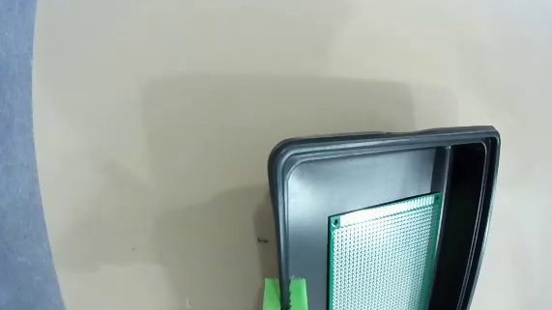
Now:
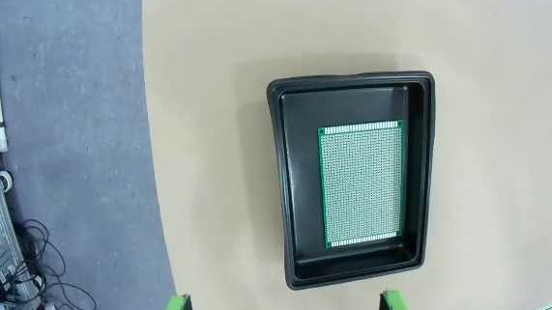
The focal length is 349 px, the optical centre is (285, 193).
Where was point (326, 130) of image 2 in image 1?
[342, 220]
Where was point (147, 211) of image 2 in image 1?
hidden
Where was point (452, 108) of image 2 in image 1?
hidden
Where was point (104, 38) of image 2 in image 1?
[18, 71]
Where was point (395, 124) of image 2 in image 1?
[432, 199]
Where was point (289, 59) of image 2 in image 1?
[291, 102]
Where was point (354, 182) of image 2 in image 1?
[374, 285]
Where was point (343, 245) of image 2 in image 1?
out of view
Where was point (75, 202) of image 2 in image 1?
out of view
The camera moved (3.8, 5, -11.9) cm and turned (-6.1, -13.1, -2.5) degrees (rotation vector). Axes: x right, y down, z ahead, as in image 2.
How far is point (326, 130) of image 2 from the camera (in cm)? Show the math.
Same point in image 1: (342, 220)
Lens distortion: small
With the camera's turn undone = (342, 220) rotated by (6.1, 13.1, 2.5) degrees = (428, 188)
Parallax in x = 428 - 326 = 102 px
Pixels from centre = 428 - 285 = 143 px
Depth = (focal length * move right - pixels from centre * move ahead) / parallax = (349 * 3.8 - 143 * (-11.9)) / 102 = (1326.2 - (-1701.7)) / 102 = 3027.9 / 102 = 29.7 cm
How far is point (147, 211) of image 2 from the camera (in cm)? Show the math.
Same point in image 1: hidden, so can't triangulate
Depth by eye ≈ 121.3 cm
